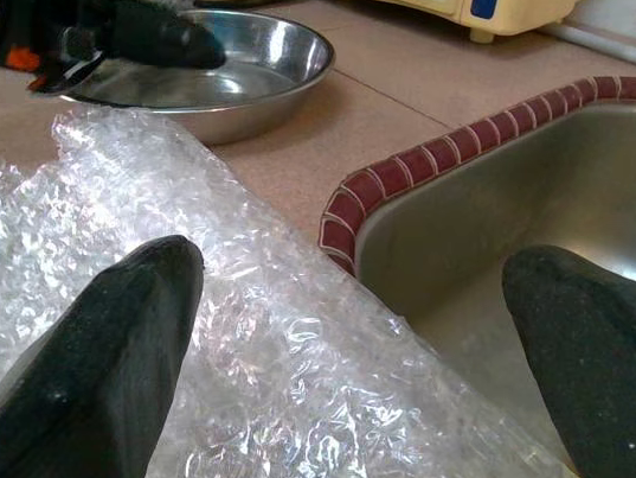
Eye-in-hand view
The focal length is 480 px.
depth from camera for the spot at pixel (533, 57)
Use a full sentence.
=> The camera sees the spot at pixel (533, 57) at a depth of 0.360 m.
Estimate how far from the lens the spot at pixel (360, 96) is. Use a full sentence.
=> The spot at pixel (360, 96) is at a depth of 0.297 m.
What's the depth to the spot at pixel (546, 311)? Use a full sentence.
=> The spot at pixel (546, 311) appears at a camera distance of 0.085 m.
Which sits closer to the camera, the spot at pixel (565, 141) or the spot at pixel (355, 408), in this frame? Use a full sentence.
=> Of the spot at pixel (565, 141) and the spot at pixel (355, 408), the lower depth value goes to the spot at pixel (355, 408).
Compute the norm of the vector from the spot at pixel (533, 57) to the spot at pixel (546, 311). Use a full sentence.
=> The 3D distance between the spot at pixel (533, 57) and the spot at pixel (546, 311) comes to 0.339 m.
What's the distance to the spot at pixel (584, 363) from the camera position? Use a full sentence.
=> Looking through the camera, the spot at pixel (584, 363) is about 0.075 m away.
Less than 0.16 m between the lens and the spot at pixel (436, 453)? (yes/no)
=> yes
